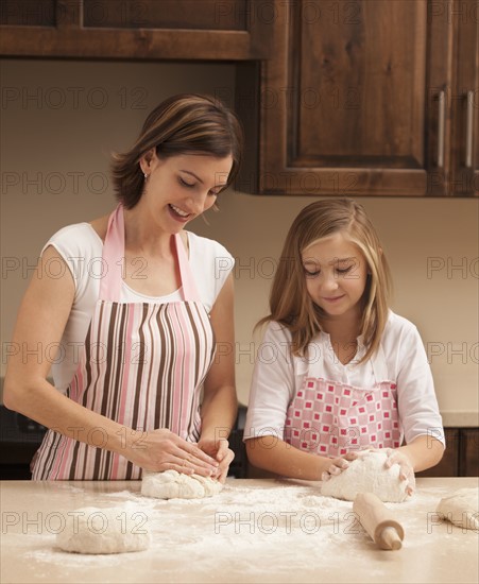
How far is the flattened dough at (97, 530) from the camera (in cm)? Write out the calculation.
Edges: (56, 536), (150, 535)
Real span ≈ 12.5 cm
Apparent span = sqrt((150 - 56)^2 + (536 - 535)^2) = 94 px
Focal length ≈ 1660 px
Depth = focal length * real span / apparent span = 1660 * 12.5 / 94 = 220.7 cm
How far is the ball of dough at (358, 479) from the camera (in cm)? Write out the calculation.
Edges: (322, 481), (407, 484)
Real span ≈ 12.7 cm
Apparent span = sqrt((407 - 322)^2 + (484 - 481)^2) = 85 px
Depth = focal length * real span / apparent span = 1660 * 12.7 / 85 = 248.0 cm
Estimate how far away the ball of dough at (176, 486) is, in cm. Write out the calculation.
Edges: (141, 485), (222, 485)
Real span ≈ 12.1 cm
Apparent span = 222 - 141 = 81 px
Depth = focal length * real span / apparent span = 1660 * 12.1 / 81 = 248.0 cm
